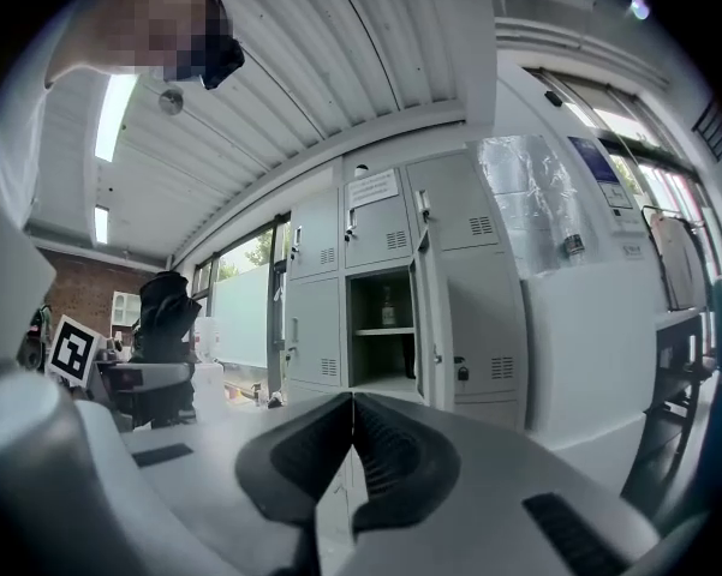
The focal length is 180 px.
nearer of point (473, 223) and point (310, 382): Point (473, 223)
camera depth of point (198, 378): 1.17 m
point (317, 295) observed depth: 0.72 m
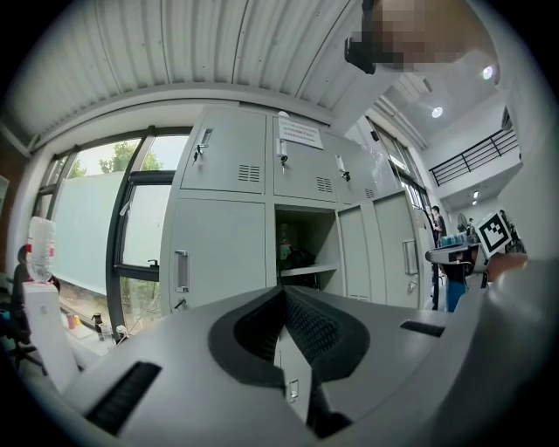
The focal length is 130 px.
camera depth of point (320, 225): 0.54 m
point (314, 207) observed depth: 0.45 m
